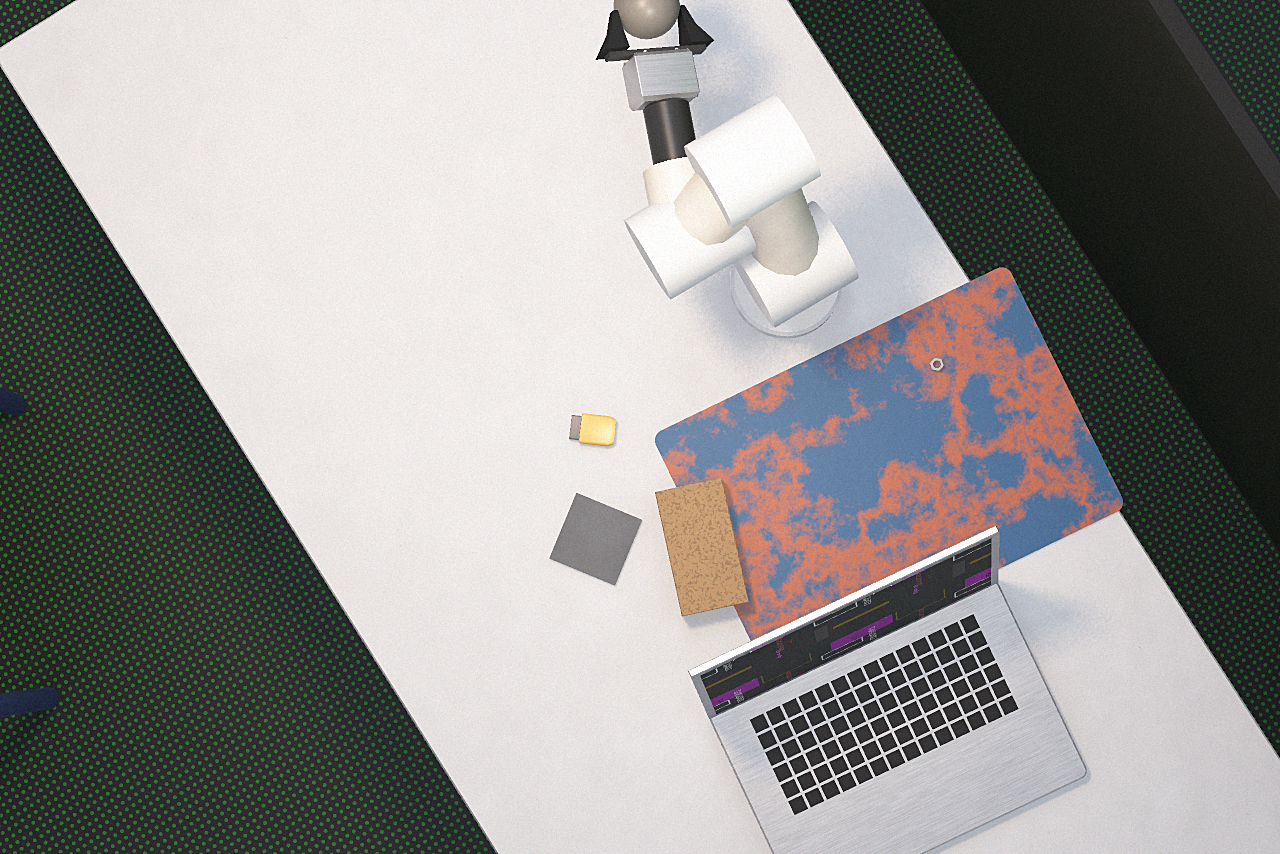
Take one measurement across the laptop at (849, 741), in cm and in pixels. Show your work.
Actual size ≈ 34.0 cm
Edges: (743, 791), (1032, 655)
Size in pixels = √((1032 − 743)² + (791 − 655)²) = 319 px
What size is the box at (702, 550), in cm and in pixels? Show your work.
Actual size ≈ 13.3 cm
Edges: (688, 485), (715, 608)
Size in pixels = √((715 − 688)² + (608 − 485)²) = 126 px
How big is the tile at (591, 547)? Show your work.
Actual size ≈ 7.5 cm
Edges: (582, 571), (609, 506)
Size in pixels = √((609 − 582)² + (571 − 506)²) = 70 px
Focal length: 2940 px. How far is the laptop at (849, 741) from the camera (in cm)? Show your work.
Depth = focal length × actual size / size in pixels = 2940 × 34.0 / 319 = 313.4 cm
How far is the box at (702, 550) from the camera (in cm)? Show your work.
Depth = focal length × actual size / size in pixels = 2940 × 13.3 / 126 = 310.3 cm
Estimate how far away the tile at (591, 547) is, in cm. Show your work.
Depth = focal length × actual size / size in pixels = 2940 × 7.5 / 70 = 315.0 cm
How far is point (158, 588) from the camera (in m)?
3.767
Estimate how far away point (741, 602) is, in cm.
310.0
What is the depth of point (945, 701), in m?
3.113
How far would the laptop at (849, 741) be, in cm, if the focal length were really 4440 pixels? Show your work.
Depth = focal length × actual size / size in pixels = 4440 × 34.0 / 319 = 473.2 cm
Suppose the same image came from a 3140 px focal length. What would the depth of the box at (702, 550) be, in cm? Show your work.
Depth = focal length × actual size / size in pixels = 3140 × 13.3 / 126 = 331.4 cm
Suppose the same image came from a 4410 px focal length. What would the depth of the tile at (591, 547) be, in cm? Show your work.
Depth = focal length × actual size / size in pixels = 4410 × 7.5 / 70 = 472.5 cm
